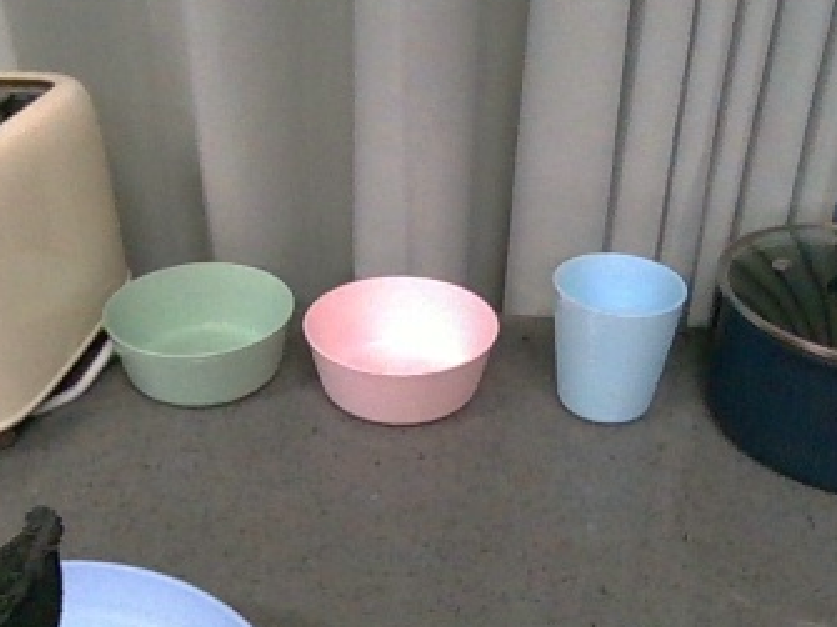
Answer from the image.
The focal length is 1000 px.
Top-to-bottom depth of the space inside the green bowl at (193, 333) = 0.038m
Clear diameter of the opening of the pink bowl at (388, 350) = 0.108m
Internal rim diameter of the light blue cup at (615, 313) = 0.070m
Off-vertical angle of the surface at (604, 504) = 90 deg
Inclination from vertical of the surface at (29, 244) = 4 deg
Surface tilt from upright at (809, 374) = 1 deg
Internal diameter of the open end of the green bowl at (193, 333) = 0.111m
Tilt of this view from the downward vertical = 61 deg
